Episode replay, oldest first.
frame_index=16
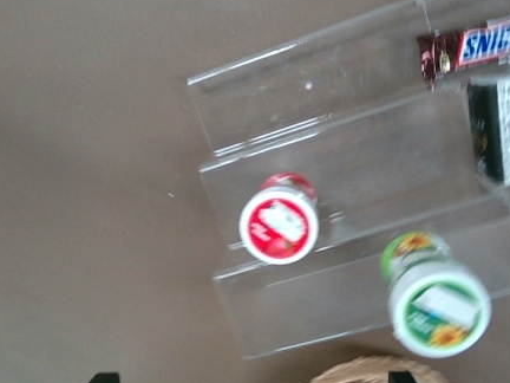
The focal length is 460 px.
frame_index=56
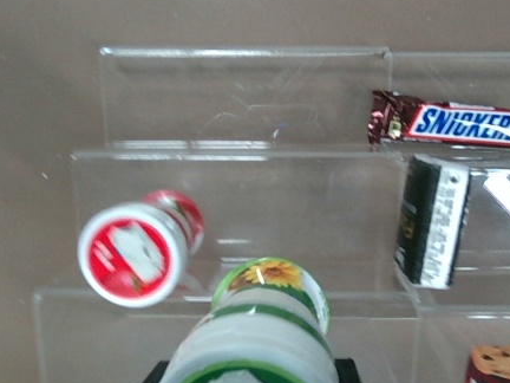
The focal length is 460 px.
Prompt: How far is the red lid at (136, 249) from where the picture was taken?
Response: about 247 mm

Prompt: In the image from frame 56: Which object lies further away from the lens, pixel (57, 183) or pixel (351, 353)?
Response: pixel (57, 183)

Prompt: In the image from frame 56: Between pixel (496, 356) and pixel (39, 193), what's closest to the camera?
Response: pixel (496, 356)

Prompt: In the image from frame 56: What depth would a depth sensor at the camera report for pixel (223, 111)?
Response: about 401 mm

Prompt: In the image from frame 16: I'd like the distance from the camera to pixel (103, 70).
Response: about 491 mm

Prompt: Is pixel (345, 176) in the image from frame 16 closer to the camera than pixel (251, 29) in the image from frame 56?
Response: no

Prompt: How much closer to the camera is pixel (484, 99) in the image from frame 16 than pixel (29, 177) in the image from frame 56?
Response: 99 mm

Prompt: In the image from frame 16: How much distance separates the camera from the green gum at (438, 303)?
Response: about 255 mm

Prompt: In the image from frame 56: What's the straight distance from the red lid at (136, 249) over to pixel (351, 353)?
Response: about 166 mm

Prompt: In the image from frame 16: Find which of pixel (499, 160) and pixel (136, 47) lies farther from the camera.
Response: pixel (136, 47)

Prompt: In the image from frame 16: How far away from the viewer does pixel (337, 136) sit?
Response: about 469 mm

